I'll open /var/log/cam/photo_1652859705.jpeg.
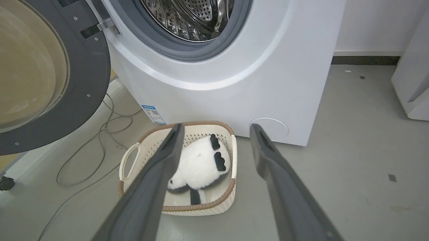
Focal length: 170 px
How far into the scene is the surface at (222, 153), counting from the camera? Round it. The surface at (222, 153) sits about 0.45 m away.
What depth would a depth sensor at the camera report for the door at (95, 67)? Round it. Estimated at 0.43 m.
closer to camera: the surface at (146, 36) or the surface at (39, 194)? Closer: the surface at (146, 36)
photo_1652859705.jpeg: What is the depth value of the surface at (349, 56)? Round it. About 0.72 m from the camera.
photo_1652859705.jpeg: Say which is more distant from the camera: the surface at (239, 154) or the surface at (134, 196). Probably the surface at (239, 154).
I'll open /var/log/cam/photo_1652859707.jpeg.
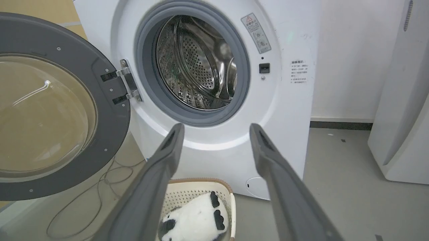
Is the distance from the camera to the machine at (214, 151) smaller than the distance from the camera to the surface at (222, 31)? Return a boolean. false
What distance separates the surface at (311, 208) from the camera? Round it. Around 0.06 m.
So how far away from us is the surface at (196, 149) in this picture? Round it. Somewhere near 0.55 m.
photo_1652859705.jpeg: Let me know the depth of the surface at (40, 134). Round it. Maybe 0.41 m.
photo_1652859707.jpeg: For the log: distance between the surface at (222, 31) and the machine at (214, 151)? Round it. ~0.34 m
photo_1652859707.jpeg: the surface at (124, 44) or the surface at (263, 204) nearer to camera It's the surface at (124, 44).
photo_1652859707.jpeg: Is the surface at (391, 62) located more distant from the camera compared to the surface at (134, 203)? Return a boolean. true
